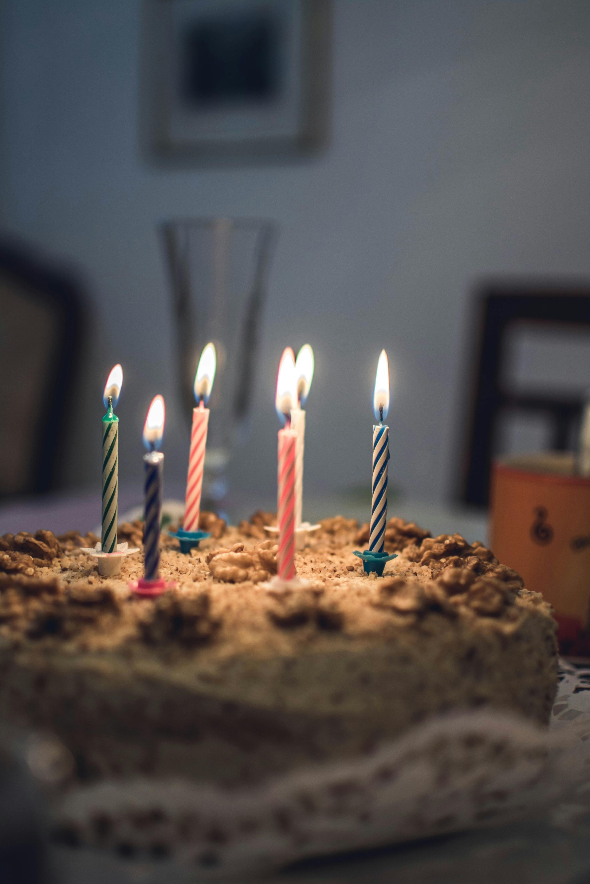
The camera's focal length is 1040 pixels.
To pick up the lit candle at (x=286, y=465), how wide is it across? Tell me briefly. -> Just about 5 mm.
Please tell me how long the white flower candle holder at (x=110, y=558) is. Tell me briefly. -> Around 21 mm, longest side.
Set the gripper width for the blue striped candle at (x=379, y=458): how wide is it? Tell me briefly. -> Roughly 5 mm.
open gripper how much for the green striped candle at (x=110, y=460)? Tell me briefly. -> Approximately 5 mm.
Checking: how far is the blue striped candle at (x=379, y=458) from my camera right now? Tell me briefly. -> Around 383 mm.
